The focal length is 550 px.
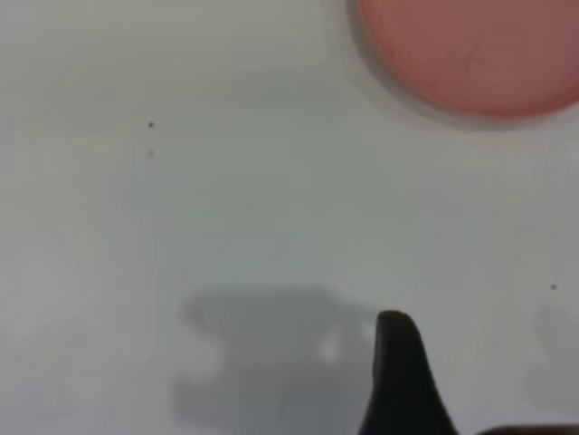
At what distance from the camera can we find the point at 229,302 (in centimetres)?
37.3

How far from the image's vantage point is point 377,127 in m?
0.390

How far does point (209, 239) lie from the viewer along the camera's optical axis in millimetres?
379

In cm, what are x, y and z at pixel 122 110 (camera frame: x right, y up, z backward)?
(-12.2, 8.0, -39.2)

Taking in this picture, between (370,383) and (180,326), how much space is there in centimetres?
13.1

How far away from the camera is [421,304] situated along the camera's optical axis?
372 millimetres

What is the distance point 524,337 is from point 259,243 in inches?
7.35

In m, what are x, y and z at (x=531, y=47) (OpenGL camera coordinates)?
(0.167, 0.125, -0.397)

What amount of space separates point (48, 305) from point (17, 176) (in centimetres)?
9.2

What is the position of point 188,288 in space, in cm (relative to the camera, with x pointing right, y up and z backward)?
(-7.2, -4.4, -37.4)

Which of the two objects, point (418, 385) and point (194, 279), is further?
point (194, 279)

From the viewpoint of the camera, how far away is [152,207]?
382mm

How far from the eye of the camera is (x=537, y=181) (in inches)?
15.13

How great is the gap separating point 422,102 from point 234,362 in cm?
22.1

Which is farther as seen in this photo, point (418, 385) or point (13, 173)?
point (13, 173)

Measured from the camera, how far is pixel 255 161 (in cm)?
38.7

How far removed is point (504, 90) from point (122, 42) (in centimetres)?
27.2

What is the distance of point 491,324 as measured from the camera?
37.1 cm

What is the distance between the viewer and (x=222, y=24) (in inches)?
15.78

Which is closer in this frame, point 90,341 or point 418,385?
point 418,385

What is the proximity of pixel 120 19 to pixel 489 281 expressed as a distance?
1.040ft
